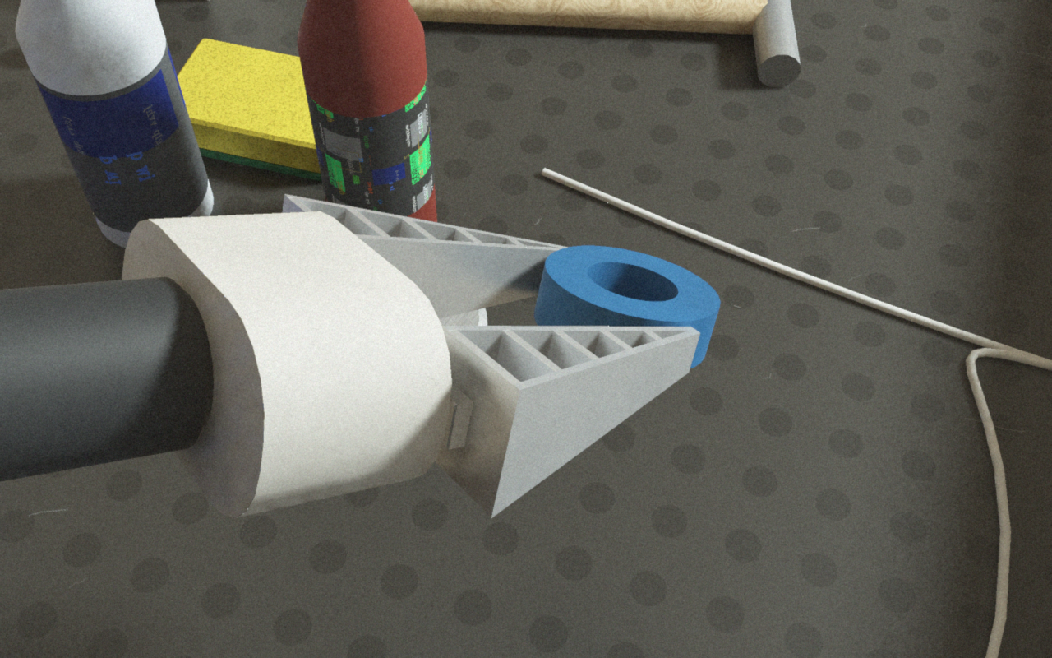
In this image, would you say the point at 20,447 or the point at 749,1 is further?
the point at 749,1

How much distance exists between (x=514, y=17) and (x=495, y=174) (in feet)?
0.43

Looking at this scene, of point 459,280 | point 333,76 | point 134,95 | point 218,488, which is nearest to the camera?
point 218,488

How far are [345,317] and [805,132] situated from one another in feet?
1.60

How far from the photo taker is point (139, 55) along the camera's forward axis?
53.4cm

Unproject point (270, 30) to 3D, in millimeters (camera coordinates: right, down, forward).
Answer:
(-170, -198, 741)

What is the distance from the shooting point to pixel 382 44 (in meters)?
0.51

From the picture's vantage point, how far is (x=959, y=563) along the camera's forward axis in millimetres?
524

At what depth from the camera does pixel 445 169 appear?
669 mm

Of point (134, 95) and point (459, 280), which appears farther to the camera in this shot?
point (134, 95)

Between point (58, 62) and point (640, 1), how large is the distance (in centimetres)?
37.0

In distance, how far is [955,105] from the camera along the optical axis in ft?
2.33

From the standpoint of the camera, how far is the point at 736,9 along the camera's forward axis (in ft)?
2.39

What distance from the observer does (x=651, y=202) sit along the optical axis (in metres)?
0.66

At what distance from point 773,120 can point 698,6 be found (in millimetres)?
95

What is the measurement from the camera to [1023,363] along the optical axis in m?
0.59

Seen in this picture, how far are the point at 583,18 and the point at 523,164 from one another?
0.13m

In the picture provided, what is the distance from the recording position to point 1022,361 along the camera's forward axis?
0.59m

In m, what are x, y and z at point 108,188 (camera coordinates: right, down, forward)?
(-0.220, -0.074, 0.588)

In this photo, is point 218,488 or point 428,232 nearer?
point 218,488

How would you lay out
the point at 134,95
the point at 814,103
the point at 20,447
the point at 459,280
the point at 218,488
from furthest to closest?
the point at 814,103, the point at 134,95, the point at 459,280, the point at 218,488, the point at 20,447

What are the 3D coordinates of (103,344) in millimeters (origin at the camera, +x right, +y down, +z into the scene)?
(-98, 4, 257)

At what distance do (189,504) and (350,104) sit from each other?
8.09 inches
